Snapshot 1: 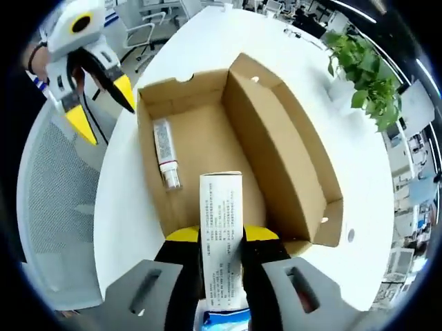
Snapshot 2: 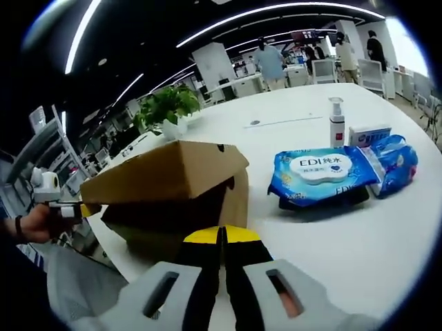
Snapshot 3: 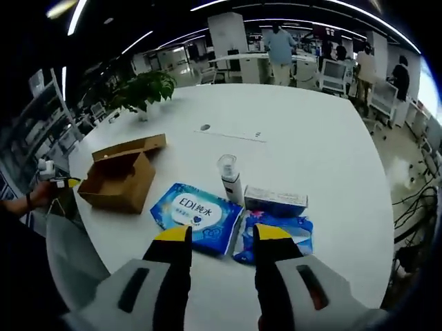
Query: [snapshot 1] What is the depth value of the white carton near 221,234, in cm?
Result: Measured from the camera, the white carton near 221,234 is 8.6 cm away.
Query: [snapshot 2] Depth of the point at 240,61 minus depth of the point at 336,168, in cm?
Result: With the point at 336,168 set to zero depth, the point at 240,61 sits at 465.4 cm.
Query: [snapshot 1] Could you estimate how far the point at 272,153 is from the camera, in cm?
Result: Relative to the camera, the point at 272,153 sits at a depth of 18.0 cm.
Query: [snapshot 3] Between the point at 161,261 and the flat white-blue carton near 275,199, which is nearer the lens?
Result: Between the flat white-blue carton near 275,199 and the point at 161,261, the one closer to the camera is the point at 161,261.
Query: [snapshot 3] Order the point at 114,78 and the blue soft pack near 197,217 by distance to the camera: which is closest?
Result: From the camera's viewpoint, the closer of the point at 114,78 and the blue soft pack near 197,217 is the blue soft pack near 197,217.
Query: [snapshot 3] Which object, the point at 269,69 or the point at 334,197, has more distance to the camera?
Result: Of the point at 269,69 and the point at 334,197, the camera is farther from the point at 269,69.
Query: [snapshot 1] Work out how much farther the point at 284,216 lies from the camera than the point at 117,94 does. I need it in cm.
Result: The distance from the camera to the point at 284,216 exceeds that to the point at 117,94 by 6.2 cm.
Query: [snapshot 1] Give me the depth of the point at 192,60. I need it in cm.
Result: The distance between the lens and the point at 192,60 is 33.5 cm.
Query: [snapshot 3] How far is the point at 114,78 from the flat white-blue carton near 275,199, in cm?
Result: The straight-line distance between the point at 114,78 and the flat white-blue carton near 275,199 is 670.5 cm.
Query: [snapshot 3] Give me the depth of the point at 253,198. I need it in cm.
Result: Along the camera's viewing axis, the point at 253,198 is 24.8 cm out.
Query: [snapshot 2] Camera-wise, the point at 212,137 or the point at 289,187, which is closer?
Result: Of the two, the point at 212,137 and the point at 289,187, the one nearest the camera is the point at 289,187.
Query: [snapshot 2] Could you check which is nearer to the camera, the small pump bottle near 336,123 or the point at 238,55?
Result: Between the small pump bottle near 336,123 and the point at 238,55, the lens is nearest to the small pump bottle near 336,123.
